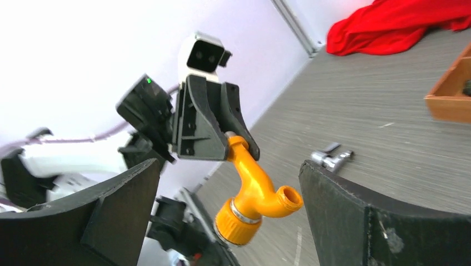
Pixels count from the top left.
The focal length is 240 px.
Input: Distance-wise, which is closer to the fingertips: the shiny silver faucet at (331,163) or the orange-yellow faucet at (259,201)?
Output: the orange-yellow faucet
